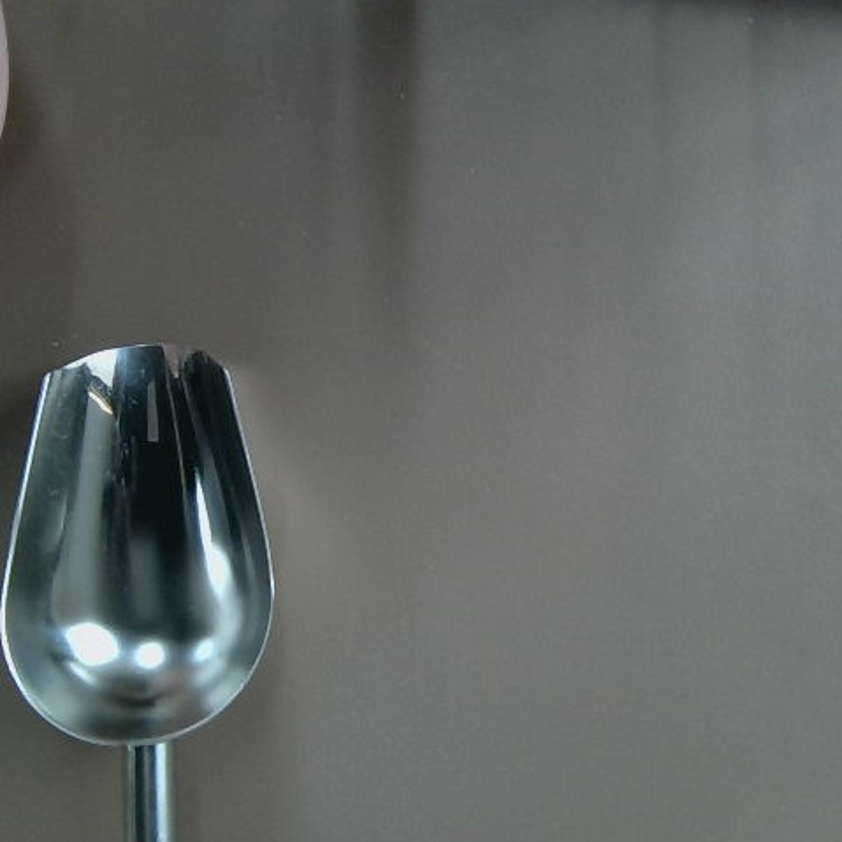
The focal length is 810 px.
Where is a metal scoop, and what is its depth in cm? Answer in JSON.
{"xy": [137, 579], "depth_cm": 30.8}
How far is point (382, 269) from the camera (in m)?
0.34
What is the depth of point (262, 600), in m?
0.30
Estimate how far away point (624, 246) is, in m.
0.34
